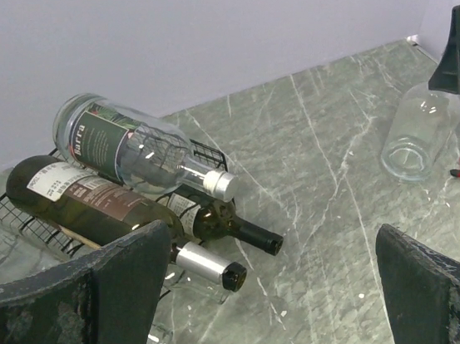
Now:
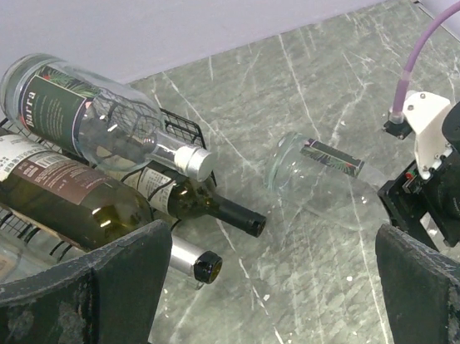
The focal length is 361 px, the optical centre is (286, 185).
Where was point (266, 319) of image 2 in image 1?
[284, 334]
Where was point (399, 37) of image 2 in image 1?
[401, 76]
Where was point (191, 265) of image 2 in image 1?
[219, 274]
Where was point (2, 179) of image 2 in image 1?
[55, 200]
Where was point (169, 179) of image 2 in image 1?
[194, 204]
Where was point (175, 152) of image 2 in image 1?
[204, 176]
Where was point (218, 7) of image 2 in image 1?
[236, 52]
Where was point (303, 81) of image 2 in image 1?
[313, 116]
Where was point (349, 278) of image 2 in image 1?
[361, 295]
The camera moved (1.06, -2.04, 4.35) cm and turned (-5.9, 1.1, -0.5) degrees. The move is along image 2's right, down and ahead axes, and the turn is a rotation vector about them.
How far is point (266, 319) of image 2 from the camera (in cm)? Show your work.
Same point in image 1: (284, 334)
Lens distortion: small
Without the rotation = (284, 334) rotated by (5.9, -1.1, 0.5) degrees = (276, 292)
Shift in y = 292 - 319 = -27 px
Pixels from centre = 292 - 185 = 107 px
Depth = (focal length * move down - pixels from centre * move ahead) / shift = (361 * (-2.04) - 107 * 4.35) / (-27) = (-736.44 - 465.45) / (-27) = -1201.89 / (-27) = 44.5 cm
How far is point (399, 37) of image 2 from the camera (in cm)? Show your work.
Same point in image 1: (401, 76)
Lens distortion: small
Without the rotation = (401, 76) rotated by (5.9, -1.1, 0.5) degrees = (399, 36)
Shift in y = 36 - 37 = -1 px, too small to triangulate
Estimated depth ~ 73.5 cm
